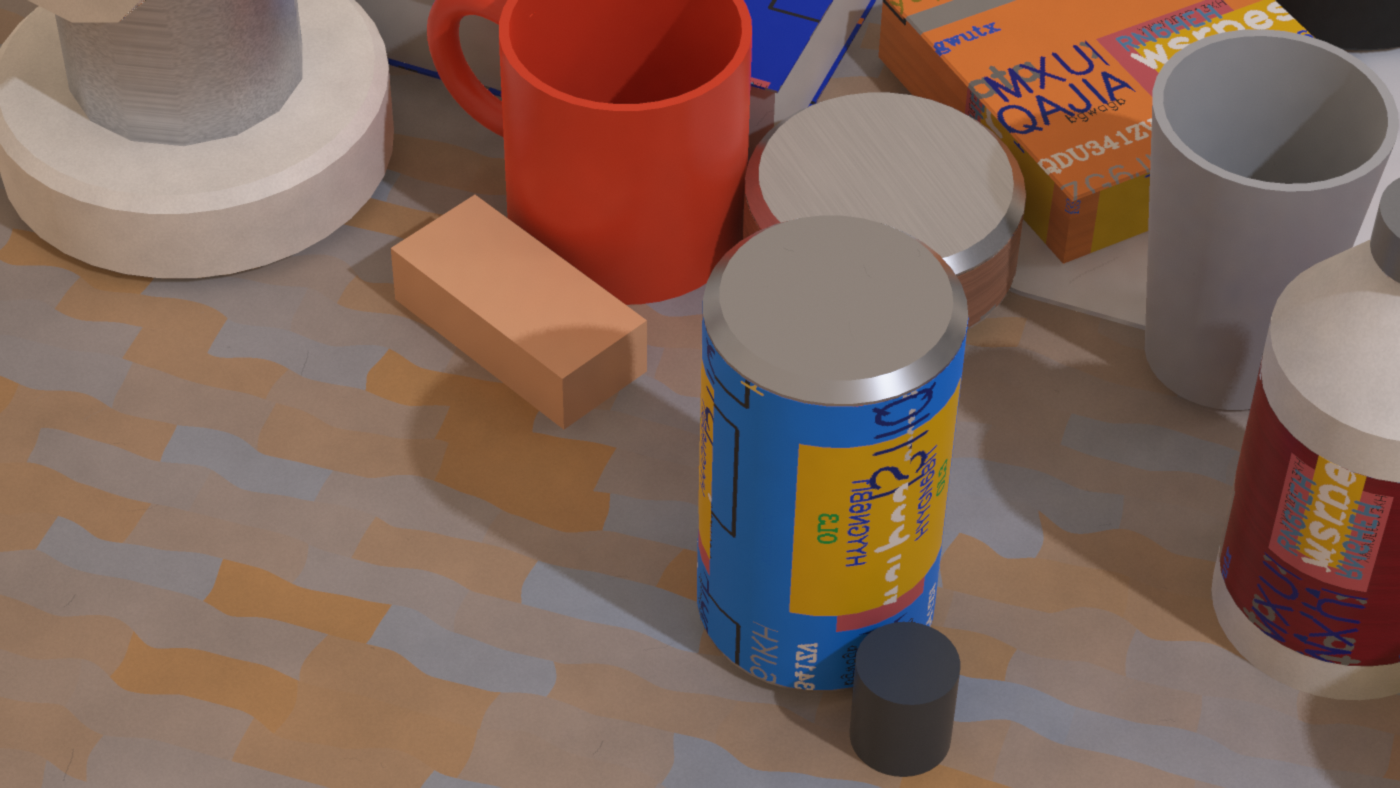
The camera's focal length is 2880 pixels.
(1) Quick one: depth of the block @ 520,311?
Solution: That's 848 mm.
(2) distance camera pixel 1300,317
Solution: Estimated at 723 mm.
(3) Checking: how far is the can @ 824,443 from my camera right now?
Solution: That's 703 mm.
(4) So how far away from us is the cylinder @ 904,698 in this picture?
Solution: About 740 mm from the camera.
